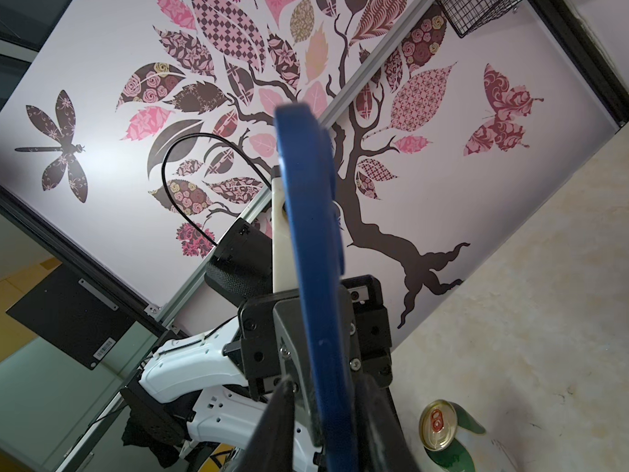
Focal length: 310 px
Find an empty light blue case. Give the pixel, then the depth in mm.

I can't see the empty light blue case here.

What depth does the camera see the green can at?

341 mm

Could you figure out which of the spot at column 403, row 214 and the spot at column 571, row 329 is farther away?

The spot at column 403, row 214

